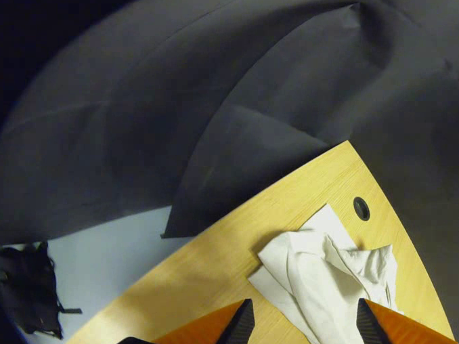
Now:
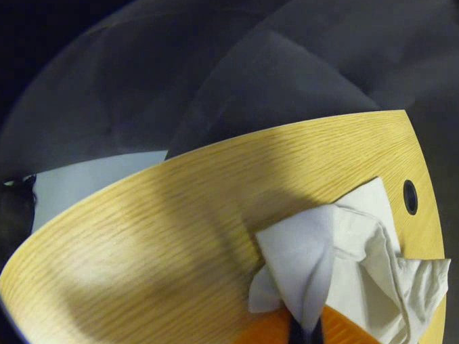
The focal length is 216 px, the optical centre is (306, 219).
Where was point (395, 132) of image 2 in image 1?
[340, 165]
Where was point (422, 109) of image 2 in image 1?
[360, 135]
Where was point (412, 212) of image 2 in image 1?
[365, 218]
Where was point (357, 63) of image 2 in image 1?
[300, 118]
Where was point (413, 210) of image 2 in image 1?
[366, 217]
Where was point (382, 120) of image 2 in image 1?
[329, 160]
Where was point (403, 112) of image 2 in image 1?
[346, 142]
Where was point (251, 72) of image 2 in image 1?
[225, 139]
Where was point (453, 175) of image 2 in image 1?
[395, 182]
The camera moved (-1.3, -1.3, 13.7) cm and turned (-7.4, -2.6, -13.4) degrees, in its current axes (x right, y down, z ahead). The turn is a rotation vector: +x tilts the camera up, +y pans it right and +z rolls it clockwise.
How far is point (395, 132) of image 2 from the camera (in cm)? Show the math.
In image 1: (340, 165)
Lens distortion: too large to triangulate
Depth by eye: about 31.8 cm
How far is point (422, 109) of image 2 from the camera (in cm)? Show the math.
In image 1: (360, 135)
Lens distortion: too large to triangulate
Depth by eye: about 31.9 cm
